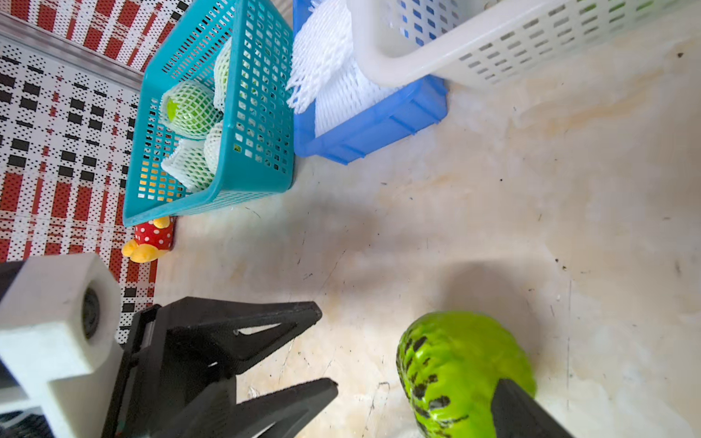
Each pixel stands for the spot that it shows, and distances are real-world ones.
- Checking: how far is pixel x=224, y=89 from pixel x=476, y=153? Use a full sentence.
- As the crow flies, pixel x=224, y=89 to pixel x=476, y=153 is 335 mm.
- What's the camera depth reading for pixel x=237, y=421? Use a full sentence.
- From where the picture was taken, pixel x=237, y=421 is about 139 mm away.
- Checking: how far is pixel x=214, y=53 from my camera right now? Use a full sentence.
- Looking through the camera, pixel x=214, y=53 is about 477 mm away.
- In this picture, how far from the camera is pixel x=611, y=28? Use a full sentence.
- Pixel x=611, y=28 is at a depth of 177 mm.
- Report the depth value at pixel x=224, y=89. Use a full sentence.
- Pixel x=224, y=89 appears at a camera distance of 415 mm.
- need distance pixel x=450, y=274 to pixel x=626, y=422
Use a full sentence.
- Taking depth into account, pixel x=450, y=274 and pixel x=626, y=422 are 119 mm apart.
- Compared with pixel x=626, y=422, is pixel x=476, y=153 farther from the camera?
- yes
